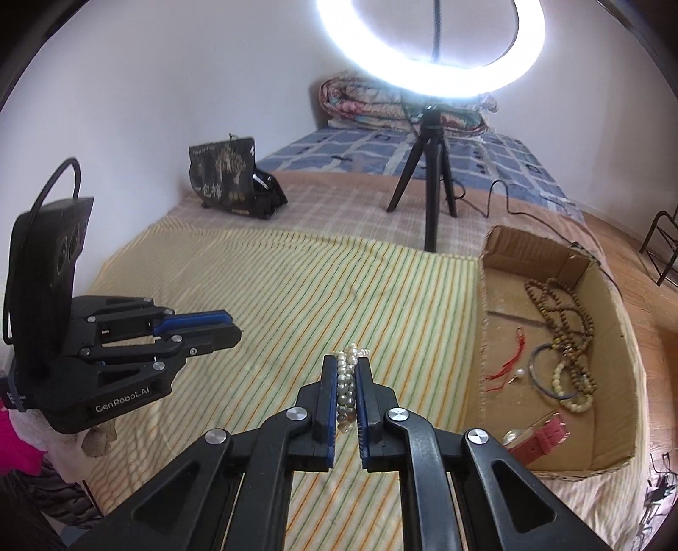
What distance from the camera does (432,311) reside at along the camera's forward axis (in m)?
0.266

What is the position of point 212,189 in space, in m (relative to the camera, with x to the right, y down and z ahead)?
(-0.259, -0.213, 0.450)

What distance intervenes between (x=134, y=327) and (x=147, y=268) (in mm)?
308

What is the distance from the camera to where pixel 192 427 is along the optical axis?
19.5cm

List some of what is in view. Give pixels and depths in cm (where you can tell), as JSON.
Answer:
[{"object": "pale bead bracelet", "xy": [572, 390]}, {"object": "bunched pearl necklace", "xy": [346, 390]}, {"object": "red tassel", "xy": [510, 363], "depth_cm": 20.7}, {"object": "red-strapped watch", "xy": [538, 437], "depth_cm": 11.2}]

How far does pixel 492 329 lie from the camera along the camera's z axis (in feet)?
0.776

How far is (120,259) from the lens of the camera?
0.397 meters

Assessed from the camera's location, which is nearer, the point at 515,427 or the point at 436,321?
the point at 515,427

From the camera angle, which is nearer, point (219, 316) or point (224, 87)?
point (219, 316)

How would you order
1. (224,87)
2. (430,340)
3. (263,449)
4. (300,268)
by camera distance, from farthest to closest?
(224,87), (300,268), (430,340), (263,449)

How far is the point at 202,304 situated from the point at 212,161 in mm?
301

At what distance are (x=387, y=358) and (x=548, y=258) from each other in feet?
0.800

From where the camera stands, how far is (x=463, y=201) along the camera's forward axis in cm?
43.6

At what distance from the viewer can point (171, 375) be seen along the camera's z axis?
4.46 inches

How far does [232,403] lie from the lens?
21.2 centimetres

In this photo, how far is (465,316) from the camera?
10.09 inches

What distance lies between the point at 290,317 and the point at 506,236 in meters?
0.272

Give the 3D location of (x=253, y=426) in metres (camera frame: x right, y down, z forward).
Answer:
(-0.076, 0.114, 0.197)
